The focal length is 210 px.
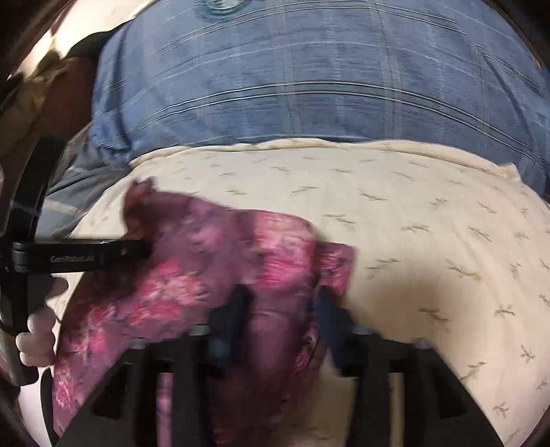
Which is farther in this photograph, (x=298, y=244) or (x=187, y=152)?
(x=187, y=152)

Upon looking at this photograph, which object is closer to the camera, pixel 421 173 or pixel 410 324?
pixel 410 324

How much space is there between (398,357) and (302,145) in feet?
0.985

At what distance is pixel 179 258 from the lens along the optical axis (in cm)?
14.4

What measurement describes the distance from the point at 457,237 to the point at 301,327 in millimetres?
152

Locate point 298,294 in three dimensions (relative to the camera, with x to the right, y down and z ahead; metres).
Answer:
(0.011, 0.034, 0.113)

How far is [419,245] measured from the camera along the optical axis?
141 millimetres

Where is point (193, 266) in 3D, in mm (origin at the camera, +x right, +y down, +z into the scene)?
(-60, 24, 140)

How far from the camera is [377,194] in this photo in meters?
0.192

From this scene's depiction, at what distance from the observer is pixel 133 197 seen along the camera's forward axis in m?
0.142

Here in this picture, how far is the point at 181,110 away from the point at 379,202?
0.353 meters

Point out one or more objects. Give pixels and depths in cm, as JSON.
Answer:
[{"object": "garment", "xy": [206, 268], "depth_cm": 13.7}]

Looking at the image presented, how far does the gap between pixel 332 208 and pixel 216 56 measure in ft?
0.991

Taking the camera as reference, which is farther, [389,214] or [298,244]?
[389,214]

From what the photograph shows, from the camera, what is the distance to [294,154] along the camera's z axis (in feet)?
0.927

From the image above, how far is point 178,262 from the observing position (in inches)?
5.60

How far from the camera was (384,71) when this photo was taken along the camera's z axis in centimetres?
18.9

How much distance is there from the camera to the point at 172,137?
0.339 meters
